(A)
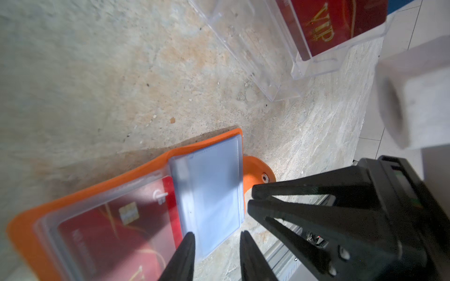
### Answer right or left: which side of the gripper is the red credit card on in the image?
left

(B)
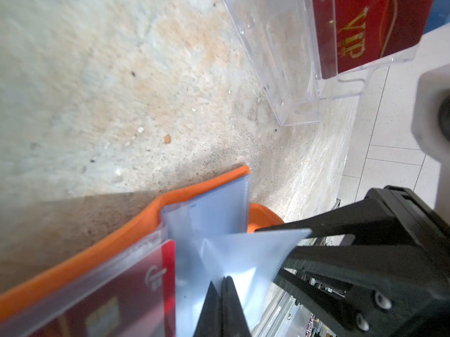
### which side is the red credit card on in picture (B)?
right

